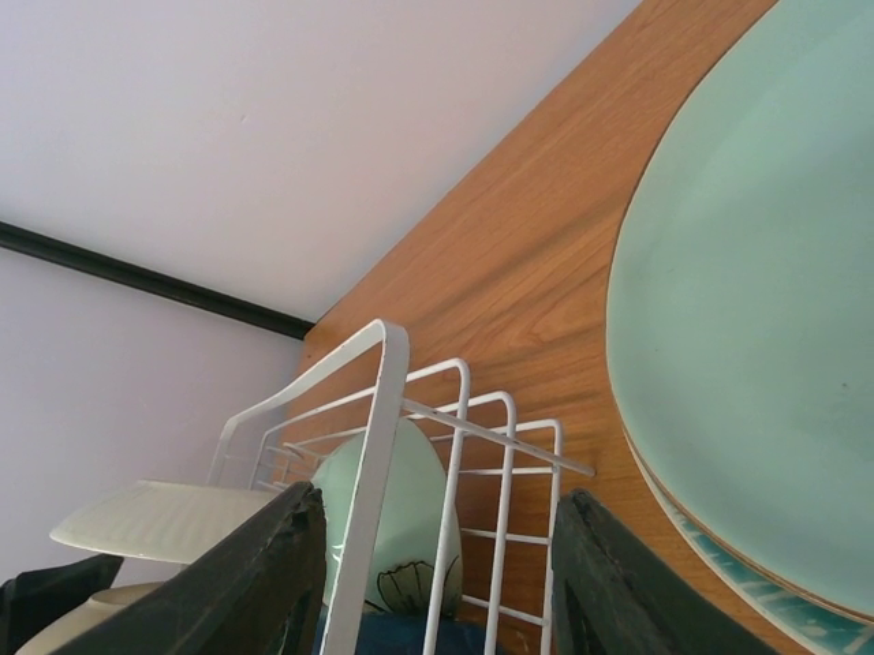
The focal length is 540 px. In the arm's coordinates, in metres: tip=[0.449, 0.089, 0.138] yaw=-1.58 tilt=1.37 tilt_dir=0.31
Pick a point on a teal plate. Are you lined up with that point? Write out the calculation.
Teal plate: pixel (742, 292)
Spot straight below the gripper: (768, 584)
Gap right in the picture ≈ 0.021 m, after correcting for the viewing angle (in raw pixels, the point is left of the landing spot)
Gap up in the picture ≈ 0.092 m
Picture right, in the arm's axes = (cos(yaw), sin(yaw)) = (cos(-1.58), sin(-1.58)) = (-0.009, -1.000)
Picture up, in the arm's axes = (-sin(yaw), cos(yaw)) = (1.000, -0.009)
Move = gap right · picture right + gap up · picture up = 0.021 · (-0.009, -1.000) + 0.092 · (1.000, -0.009) = (0.092, -0.022) m
Goal = tip + move = (0.449, 0.089) + (0.092, -0.022) = (0.541, 0.067) m
Length of the move = √(0.092² + (-0.022)²) = 0.095 m
Lined up (within 0.02 m)? 0.095 ≥ 0.02, so no
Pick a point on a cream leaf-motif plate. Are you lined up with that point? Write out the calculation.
Cream leaf-motif plate: pixel (165, 521)
Spot straight below the gripper: (768, 584)
Gap right in the picture ≈ -0.261 m
Gap up in the picture ≈ 0.074 m
Picture right, in the arm's axes = (cos(yaw), sin(yaw)) = (cos(-1.58), sin(-1.58)) = (-0.009, -1.000)
Picture up, in the arm's axes = (-sin(yaw), cos(yaw)) = (1.000, -0.009)
Move = gap right · picture right + gap up · picture up = -0.261 · (-0.009, -1.000) + 0.074 · (1.000, -0.009) = (0.076, 0.260) m
Goal = tip + move = (0.449, 0.089) + (0.076, 0.260) = (0.525, 0.349) m
Length of the move = √(0.076² + 0.260²) = 0.271 m
Lined up (within 0.02 m)? 0.271 ≥ 0.02, so no
